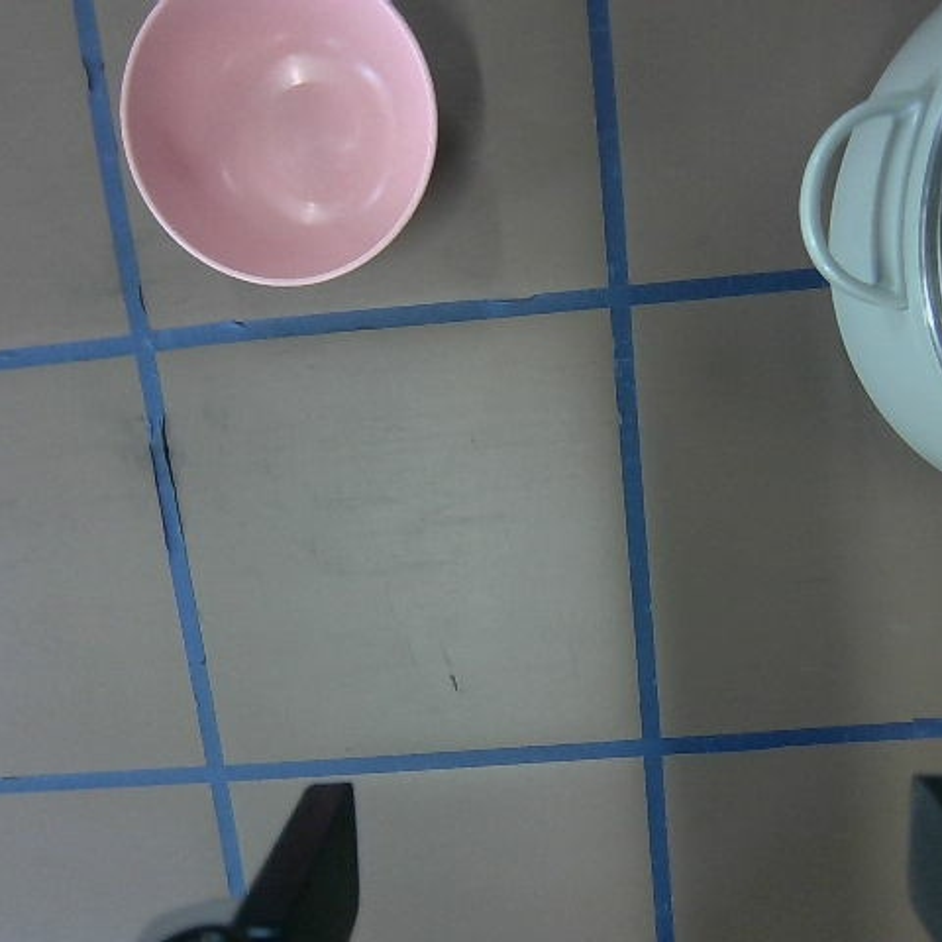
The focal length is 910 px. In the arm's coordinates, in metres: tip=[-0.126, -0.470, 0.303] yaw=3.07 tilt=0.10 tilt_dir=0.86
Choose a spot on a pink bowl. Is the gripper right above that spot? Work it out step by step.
Pink bowl: at (275, 136)
Spot straight below the gripper: (613, 478)
Offset right in the picture ≈ -0.156 m
Offset up in the picture ≈ 0.164 m
Picture right, in the arm's axes = (cos(yaw), sin(yaw)) = (cos(3.07), sin(3.07)) = (-0.997, 0.072)
Picture up, in the arm's axes = (-sin(yaw), cos(yaw)) = (-0.072, -0.997)
Move = offset right × picture right + offset up × picture up = -0.156 × (-0.997, 0.072) + 0.164 × (-0.072, -0.997) = (0.144, -0.175) m
Target = tip + move = (-0.126, -0.470) + (0.144, -0.175) = (0.018, -0.645) m
Length of the move = √(0.144² + (-0.175)²) = 0.227 m
Lined up (within 0.02 m)? 0.227 ≥ 0.02, so no
